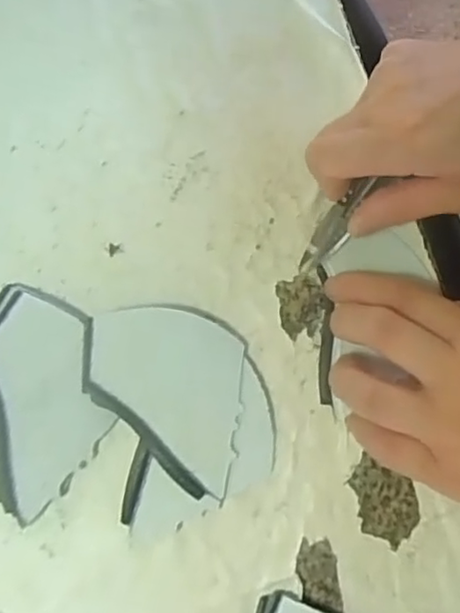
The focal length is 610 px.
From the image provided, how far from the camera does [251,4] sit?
1.044 feet

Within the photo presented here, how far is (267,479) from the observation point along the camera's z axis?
0.999ft

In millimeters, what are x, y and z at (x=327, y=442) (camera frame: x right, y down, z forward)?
(47, 61, 306)

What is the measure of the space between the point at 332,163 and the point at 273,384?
0.364 ft

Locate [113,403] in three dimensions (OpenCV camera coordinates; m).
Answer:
(-0.052, 0.041, 0.304)

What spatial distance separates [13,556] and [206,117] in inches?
8.68

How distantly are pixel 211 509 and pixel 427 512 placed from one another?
0.099m

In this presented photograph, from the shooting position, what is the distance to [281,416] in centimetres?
30.7

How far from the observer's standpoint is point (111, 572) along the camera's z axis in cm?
30.8

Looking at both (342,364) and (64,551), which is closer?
(342,364)

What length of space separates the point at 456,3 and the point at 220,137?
1039mm

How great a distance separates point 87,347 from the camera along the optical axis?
0.304 metres

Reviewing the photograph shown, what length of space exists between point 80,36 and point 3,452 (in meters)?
0.211

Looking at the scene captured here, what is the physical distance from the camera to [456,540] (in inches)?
11.84

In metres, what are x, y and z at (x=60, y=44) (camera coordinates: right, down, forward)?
(-0.094, -0.144, 0.322)

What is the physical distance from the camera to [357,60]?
31.2 cm

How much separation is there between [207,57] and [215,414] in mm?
184

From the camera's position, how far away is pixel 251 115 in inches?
12.30

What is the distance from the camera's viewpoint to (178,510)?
30.4cm

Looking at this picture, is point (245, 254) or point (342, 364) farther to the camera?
point (245, 254)
